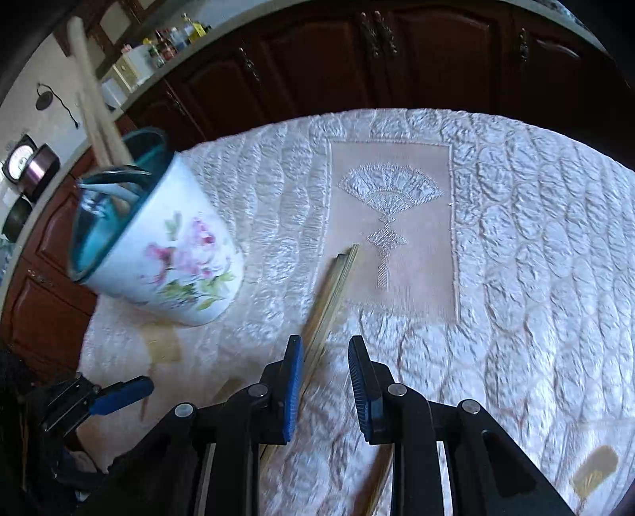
Looking at this photo, what's the depth of the cup near column 166, row 254?
5.4 inches.

Of point column 412, row 308 and the embroidered fan panel near column 393, row 222, which is a longer way from the camera?
The embroidered fan panel near column 393, row 222.

What's the camera's distance to point column 325, row 410?
5.4 inches.

Could you check if point column 497, row 318 is closer to the camera than 12 inches? (yes/no)
Yes.

